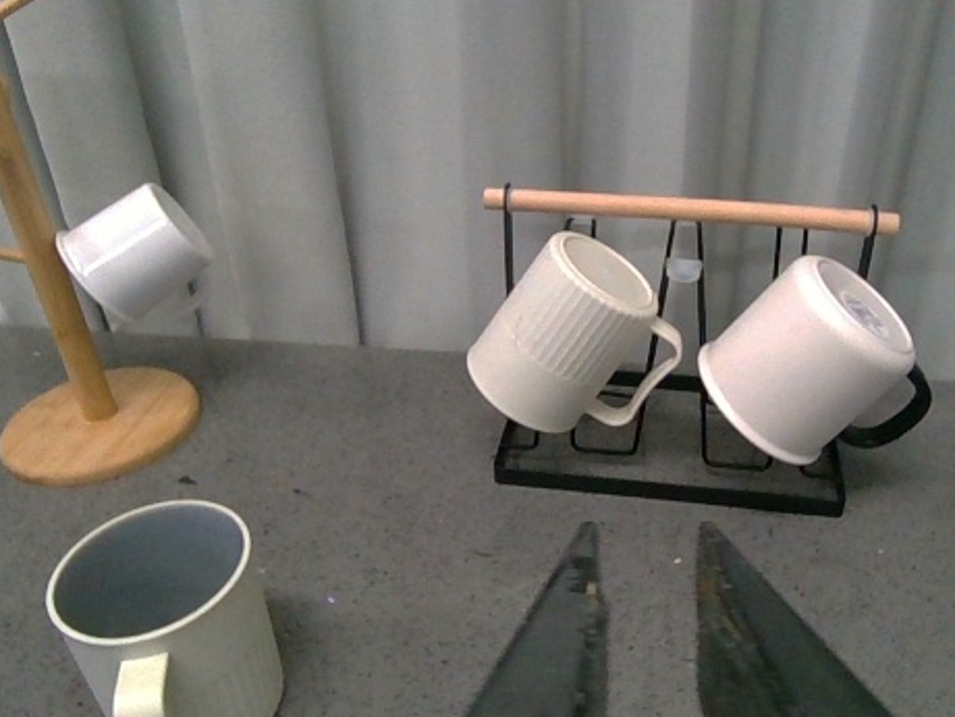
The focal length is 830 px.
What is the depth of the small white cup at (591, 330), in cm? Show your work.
Real span ≈ 11.5 cm
Endpoints: (521, 424), (636, 271)
Apparent span = √((636 − 521)² + (424 − 271)²) = 191 px
Distance from the camera = focal length × real span ÷ apparent span = 830 × 11.5 ÷ 191 = 50.0 cm
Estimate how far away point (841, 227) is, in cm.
48.7
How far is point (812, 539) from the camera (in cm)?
50.2
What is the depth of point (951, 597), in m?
0.46
